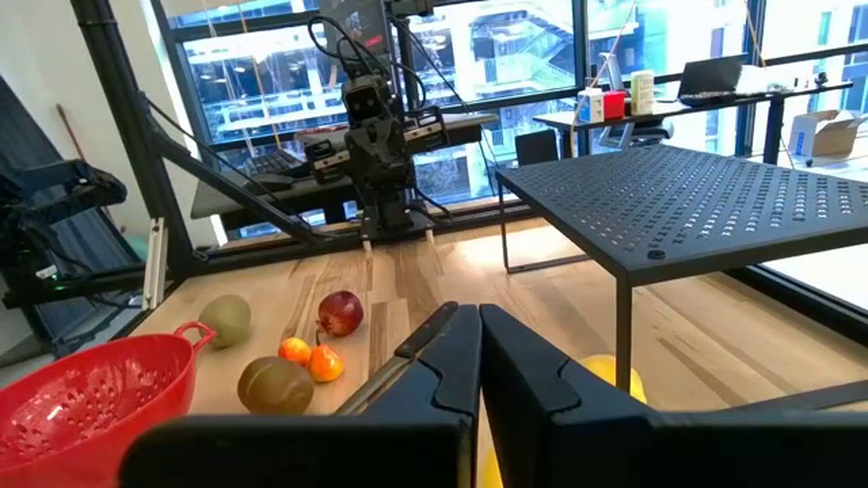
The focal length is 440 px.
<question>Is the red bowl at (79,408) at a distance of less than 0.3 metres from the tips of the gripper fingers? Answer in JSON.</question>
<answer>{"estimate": false}</answer>
